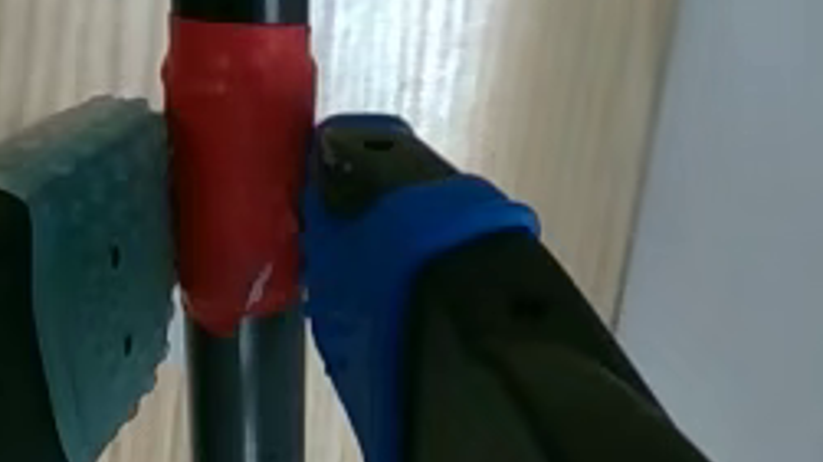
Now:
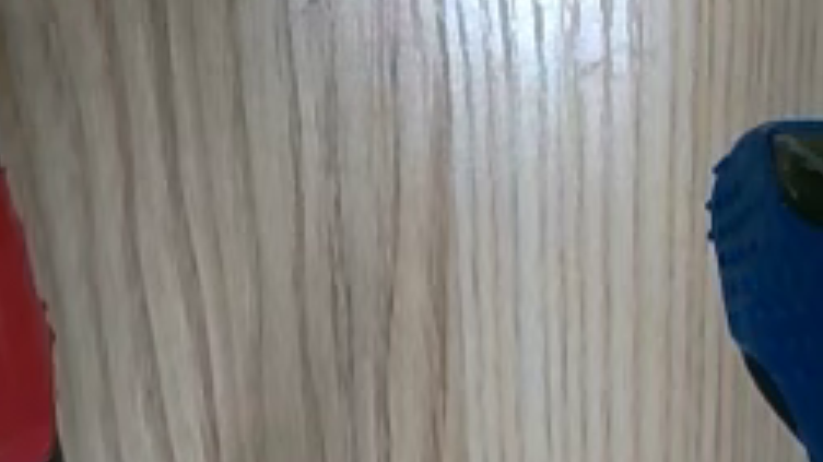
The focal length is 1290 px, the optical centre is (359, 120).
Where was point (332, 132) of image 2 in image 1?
out of view
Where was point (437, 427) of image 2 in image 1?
hidden
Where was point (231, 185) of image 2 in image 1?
out of view
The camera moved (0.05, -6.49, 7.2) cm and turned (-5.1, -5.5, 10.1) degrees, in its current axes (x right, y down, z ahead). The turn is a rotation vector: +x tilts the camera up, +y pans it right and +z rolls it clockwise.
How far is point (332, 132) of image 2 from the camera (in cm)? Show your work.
Same point in image 1: out of view, so can't triangulate
Depth by eye ~ 16.3 cm
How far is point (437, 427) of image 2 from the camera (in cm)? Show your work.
Same point in image 1: hidden, so can't triangulate
Depth by eye ~ 18.7 cm
